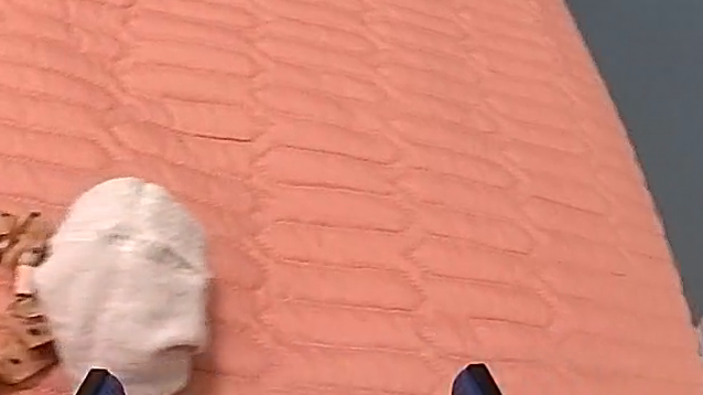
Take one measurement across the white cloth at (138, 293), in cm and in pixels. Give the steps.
True size: about 5.5 cm
Edge pixels: (49, 249), (206, 326)
Apparent size = sqrt((206 - 49)^2 + (326 - 249)^2) = 175 px
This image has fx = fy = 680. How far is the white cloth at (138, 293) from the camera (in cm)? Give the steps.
Depth = focal length * true size / apparent size = 680 * 5.5 / 175 = 21.4 cm
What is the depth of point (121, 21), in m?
0.321
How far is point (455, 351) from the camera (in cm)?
26.1
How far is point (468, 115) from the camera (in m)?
0.346
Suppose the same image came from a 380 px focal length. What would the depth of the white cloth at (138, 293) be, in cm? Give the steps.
Depth = focal length * true size / apparent size = 380 * 5.5 / 175 = 11.9 cm
